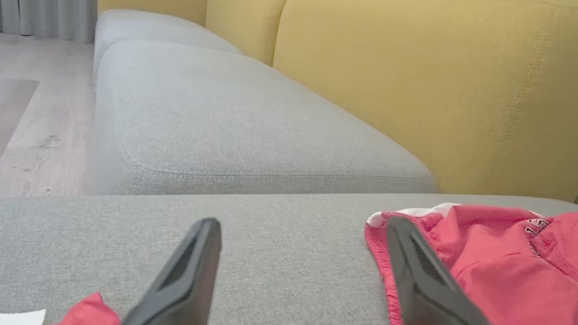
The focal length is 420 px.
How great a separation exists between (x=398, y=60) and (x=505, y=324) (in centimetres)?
79.6

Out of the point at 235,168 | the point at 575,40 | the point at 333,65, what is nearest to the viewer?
the point at 235,168

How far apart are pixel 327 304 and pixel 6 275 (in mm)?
200

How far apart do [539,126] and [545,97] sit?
49 mm

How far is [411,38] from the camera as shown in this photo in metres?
0.93

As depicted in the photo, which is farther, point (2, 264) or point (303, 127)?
point (303, 127)

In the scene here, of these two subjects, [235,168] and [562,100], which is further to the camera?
[562,100]

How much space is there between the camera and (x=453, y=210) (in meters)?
0.36

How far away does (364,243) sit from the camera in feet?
1.18

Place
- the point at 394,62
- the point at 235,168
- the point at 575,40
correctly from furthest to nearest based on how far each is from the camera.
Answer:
the point at 394,62, the point at 575,40, the point at 235,168

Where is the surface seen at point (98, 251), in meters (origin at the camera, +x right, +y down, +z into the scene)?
(-0.133, 0.063, 0.290)

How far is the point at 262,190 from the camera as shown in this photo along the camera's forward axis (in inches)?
23.93

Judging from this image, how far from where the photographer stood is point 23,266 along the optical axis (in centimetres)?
26.1

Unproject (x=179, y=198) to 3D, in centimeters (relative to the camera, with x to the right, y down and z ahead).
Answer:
(-10.3, 3.5, 39.5)

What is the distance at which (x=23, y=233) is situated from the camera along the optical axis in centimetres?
29.8

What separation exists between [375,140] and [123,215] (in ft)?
1.84

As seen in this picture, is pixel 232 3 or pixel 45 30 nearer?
pixel 232 3

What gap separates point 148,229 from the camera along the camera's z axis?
0.33 metres

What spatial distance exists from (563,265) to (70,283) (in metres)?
0.40

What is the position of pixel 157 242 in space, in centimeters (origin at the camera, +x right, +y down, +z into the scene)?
(-9.9, 6.0, 31.3)

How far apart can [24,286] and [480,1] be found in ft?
2.78

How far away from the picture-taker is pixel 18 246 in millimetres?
280

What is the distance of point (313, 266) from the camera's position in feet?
1.02
